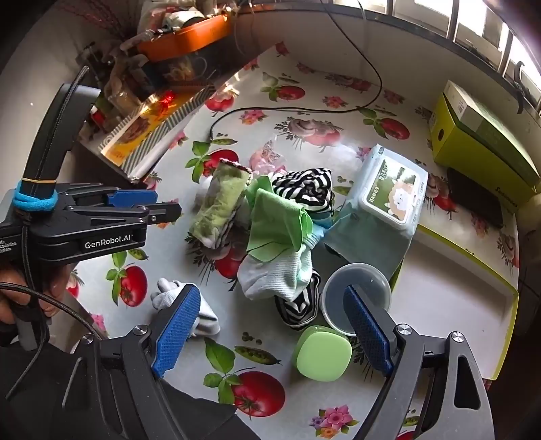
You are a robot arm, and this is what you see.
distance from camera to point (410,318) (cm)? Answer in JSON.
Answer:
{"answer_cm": 20.5}
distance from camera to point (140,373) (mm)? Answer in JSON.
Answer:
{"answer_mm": 49}
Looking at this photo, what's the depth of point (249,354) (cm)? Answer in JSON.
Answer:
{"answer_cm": 22.0}
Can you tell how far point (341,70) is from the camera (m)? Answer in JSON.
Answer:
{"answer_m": 0.404}
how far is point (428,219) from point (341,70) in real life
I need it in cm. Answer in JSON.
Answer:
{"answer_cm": 43.2}
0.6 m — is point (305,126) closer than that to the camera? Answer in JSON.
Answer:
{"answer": true}
